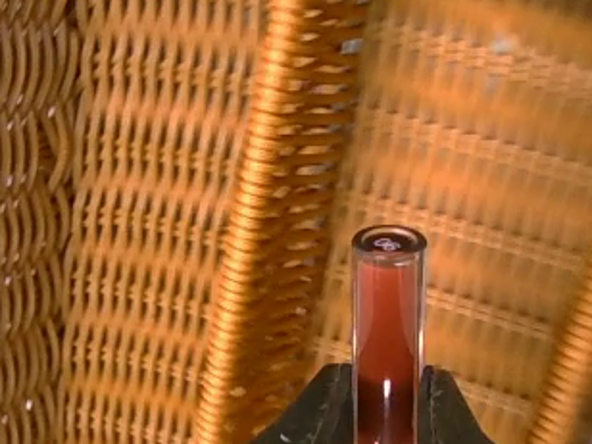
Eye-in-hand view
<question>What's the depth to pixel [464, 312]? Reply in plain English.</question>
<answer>22.6 centimetres, roughly.</answer>
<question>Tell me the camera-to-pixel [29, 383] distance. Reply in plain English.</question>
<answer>That's 28.2 centimetres.</answer>
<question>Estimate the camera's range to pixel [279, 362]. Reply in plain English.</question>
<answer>I'd say 22.8 centimetres.</answer>
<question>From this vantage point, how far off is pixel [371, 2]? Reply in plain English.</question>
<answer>Roughly 21.4 centimetres.</answer>
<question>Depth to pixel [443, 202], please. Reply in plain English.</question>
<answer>It's roughly 22.1 centimetres from the lens.</answer>
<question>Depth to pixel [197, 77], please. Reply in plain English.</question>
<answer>About 24.6 centimetres from the camera.</answer>
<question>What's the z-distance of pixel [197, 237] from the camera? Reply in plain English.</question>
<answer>Looks like 25.8 centimetres.</answer>
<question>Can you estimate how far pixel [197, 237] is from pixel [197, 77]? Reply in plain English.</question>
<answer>Roughly 5.1 centimetres.</answer>
